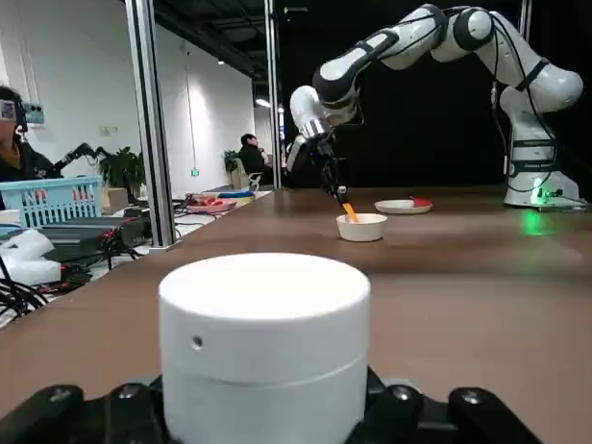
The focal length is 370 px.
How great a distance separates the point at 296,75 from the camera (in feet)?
6.244

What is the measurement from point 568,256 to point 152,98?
2.865 feet

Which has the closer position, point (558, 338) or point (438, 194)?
point (558, 338)

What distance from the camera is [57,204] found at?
1.117m

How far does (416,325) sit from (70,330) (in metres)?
0.432

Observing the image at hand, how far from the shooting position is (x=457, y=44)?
1.016 m

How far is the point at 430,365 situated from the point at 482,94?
174.6 cm

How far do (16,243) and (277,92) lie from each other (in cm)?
147.2

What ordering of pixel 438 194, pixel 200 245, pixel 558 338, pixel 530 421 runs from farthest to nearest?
pixel 438 194 > pixel 200 245 > pixel 558 338 > pixel 530 421

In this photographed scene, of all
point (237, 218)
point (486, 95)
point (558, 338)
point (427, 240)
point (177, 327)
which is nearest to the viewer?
point (177, 327)

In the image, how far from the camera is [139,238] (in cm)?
90.7

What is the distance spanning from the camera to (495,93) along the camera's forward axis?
4.413ft

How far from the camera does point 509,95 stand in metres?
1.162

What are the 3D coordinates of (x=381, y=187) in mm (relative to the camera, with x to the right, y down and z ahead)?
(438, -175, 1931)

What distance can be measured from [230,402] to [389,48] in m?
1.050

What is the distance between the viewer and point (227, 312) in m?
0.079

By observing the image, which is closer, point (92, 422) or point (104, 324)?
point (92, 422)

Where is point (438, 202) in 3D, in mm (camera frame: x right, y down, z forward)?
(514, -71, 1342)

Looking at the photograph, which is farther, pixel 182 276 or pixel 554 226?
pixel 554 226

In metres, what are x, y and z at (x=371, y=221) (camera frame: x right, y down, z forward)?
(0.181, -0.001, 0.896)

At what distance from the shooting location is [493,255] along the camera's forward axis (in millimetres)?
697

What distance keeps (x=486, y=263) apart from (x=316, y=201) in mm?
885

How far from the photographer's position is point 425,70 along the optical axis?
1.779m
